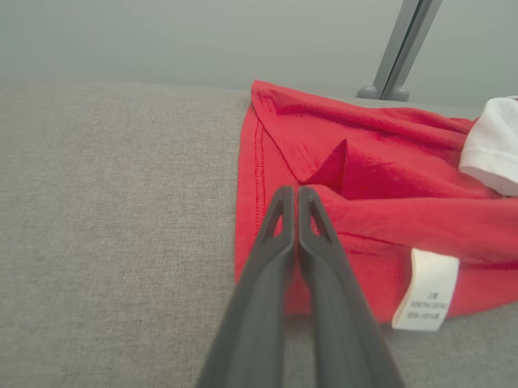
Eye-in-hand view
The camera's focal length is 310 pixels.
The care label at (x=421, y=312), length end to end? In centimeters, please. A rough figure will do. 3
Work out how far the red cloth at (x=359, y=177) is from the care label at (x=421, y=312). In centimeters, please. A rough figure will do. 7
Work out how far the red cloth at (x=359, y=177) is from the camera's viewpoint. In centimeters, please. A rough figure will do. 17
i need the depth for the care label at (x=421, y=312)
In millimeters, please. 118
